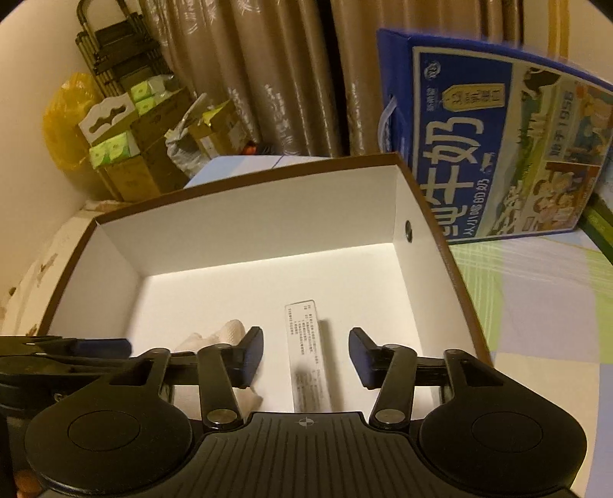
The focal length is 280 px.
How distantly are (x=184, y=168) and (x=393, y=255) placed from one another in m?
0.898

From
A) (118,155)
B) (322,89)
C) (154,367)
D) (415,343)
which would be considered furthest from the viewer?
(322,89)

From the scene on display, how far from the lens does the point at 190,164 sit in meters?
0.924

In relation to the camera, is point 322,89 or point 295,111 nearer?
point 322,89

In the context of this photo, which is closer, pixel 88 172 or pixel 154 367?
pixel 154 367

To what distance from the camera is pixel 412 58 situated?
0.503 ft

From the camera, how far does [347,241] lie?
314 mm

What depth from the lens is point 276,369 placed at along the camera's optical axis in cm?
24.9

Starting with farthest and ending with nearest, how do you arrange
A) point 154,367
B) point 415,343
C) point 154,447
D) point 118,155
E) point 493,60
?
point 118,155 → point 415,343 → point 493,60 → point 154,367 → point 154,447

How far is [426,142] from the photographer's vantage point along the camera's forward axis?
208 millimetres

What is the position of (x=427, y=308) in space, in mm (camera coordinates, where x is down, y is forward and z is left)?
(34, 214, -98)

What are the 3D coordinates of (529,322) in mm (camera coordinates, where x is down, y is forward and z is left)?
(58, 225, -229)

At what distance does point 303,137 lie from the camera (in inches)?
56.48

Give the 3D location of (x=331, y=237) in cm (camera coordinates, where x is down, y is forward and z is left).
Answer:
(-3.0, 30.8, -2.8)

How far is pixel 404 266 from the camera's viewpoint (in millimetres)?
279

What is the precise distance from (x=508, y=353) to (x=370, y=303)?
0.151m

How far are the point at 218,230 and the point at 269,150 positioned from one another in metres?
1.486

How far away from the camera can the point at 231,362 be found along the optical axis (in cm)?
9.8

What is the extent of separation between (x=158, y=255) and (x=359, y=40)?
117.1 cm

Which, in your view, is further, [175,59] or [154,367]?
[175,59]

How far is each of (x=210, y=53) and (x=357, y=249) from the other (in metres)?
1.513

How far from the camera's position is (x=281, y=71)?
3.845ft

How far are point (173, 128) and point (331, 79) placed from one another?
0.726m
